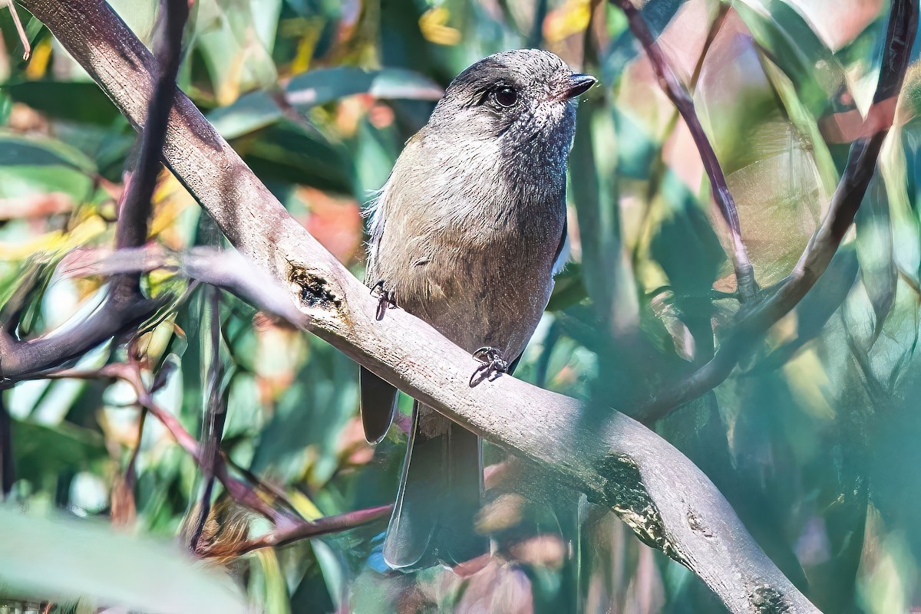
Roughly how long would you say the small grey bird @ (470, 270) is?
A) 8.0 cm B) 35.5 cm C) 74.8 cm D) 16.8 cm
D) 16.8 cm
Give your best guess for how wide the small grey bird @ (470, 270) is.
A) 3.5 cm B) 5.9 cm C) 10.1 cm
B) 5.9 cm
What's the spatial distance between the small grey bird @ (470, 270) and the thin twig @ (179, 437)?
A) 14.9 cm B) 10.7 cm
B) 10.7 cm
